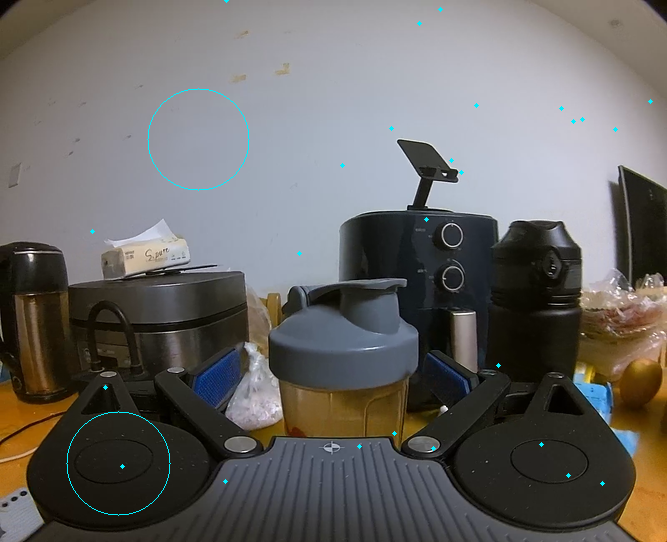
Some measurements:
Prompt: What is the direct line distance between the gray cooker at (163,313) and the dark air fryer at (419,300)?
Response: 31.9 centimeters.

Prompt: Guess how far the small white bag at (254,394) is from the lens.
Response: 41.7 centimeters.

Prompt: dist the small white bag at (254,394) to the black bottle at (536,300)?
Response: 37.9 centimeters.

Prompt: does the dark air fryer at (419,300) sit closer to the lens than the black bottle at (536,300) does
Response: No.

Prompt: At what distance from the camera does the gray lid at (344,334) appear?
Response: 16.2 centimeters.

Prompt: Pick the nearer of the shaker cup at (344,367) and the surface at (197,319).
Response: The shaker cup at (344,367).

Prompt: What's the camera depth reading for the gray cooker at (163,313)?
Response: 31.1 centimeters.

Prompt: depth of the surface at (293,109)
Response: 81.9 centimeters.

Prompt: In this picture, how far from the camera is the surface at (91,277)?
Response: 79.4 centimeters.

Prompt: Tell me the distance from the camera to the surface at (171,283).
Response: 32.7 centimeters.

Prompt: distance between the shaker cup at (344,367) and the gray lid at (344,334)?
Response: 1.8 centimeters.

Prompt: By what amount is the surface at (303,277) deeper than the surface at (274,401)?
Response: 42.9 centimeters.

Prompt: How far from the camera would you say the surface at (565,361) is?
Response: 16.2 centimeters.

